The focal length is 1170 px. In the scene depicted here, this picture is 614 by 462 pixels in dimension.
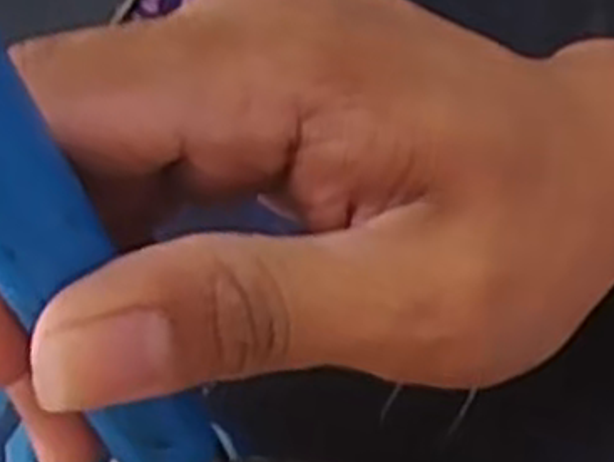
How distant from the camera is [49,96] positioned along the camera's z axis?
0.181m

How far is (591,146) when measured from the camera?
21.4 cm

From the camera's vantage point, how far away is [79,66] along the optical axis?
0.184m

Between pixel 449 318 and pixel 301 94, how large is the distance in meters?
0.043

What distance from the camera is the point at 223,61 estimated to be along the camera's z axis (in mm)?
187

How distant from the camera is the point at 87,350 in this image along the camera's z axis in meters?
0.175

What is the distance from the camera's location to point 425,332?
0.615 ft

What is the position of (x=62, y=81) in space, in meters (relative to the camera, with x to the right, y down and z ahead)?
(-0.036, -0.022, 0.182)

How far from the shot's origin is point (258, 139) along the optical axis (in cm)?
18.9

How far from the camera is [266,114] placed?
18.8 centimetres

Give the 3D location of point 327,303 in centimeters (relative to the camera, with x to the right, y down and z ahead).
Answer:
(0.3, 1.2, 18.7)

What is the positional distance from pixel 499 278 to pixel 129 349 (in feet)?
0.198

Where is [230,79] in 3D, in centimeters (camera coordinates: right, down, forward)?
(-1.2, -2.3, 18.7)

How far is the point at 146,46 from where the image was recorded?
0.186 m
